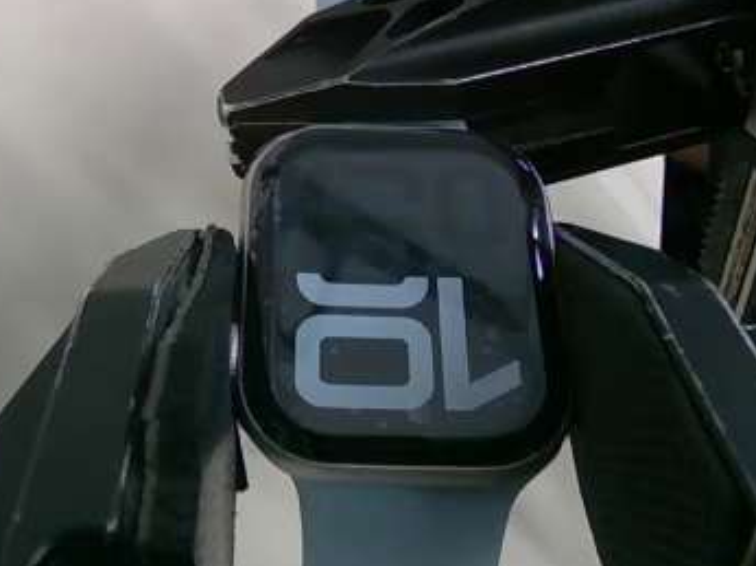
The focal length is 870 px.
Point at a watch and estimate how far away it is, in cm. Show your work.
Location: (400, 376)
Edges: (245, 423), (564, 423)
Size in the image = 564 - 245 = 319 px
Physical size ≈ 3.1 cm
Depth = focal length * physical size / size in the image = 870 * 3.1 / 319 = 8.5 cm
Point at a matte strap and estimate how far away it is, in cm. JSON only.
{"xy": [400, 558], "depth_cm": 8.7}
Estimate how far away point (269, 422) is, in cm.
8.2
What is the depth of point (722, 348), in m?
0.067
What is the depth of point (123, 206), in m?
0.173
